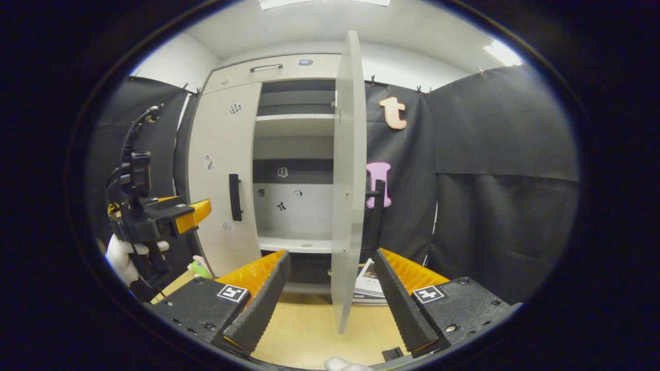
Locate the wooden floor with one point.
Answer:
(303, 335)

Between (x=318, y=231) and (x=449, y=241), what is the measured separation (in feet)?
2.930

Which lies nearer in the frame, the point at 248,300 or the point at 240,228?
the point at 248,300

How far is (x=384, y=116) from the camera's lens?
37.83 inches

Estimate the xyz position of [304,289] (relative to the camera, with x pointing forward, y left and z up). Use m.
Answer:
(0.607, 0.118, -0.505)

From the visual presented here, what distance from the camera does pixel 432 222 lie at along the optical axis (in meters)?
1.050

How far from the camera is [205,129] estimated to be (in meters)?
0.387

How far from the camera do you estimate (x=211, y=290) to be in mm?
58

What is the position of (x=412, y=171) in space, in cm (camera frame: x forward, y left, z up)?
(102.0, -54.6, 13.5)

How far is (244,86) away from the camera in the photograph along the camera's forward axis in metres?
0.384

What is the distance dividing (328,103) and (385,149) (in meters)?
0.521

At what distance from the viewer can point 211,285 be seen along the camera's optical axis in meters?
0.063

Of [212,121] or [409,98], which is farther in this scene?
[409,98]

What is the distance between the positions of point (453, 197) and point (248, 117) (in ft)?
3.856

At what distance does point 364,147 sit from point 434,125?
1.148 metres

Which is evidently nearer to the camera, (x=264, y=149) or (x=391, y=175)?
(x=264, y=149)

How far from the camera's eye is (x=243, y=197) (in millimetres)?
429

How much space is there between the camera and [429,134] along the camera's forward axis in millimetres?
984
